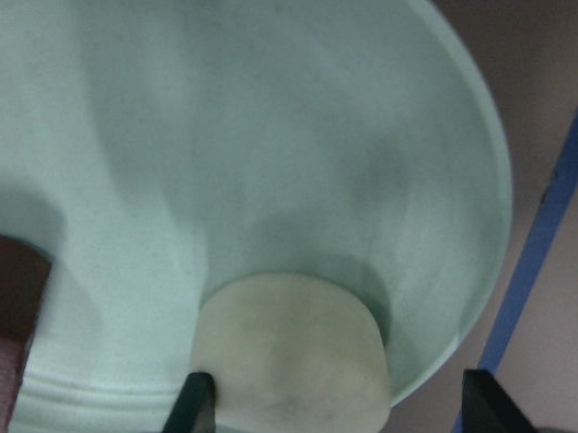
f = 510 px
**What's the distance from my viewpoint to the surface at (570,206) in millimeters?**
~160 millimeters.

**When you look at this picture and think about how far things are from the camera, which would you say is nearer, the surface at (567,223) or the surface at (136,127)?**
The surface at (136,127).

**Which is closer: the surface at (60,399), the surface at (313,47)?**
The surface at (313,47).

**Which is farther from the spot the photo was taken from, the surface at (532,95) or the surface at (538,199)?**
The surface at (538,199).

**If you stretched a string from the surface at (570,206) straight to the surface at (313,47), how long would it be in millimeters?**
~103 millimeters.

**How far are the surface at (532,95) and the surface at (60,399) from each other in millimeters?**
~182 millimeters.

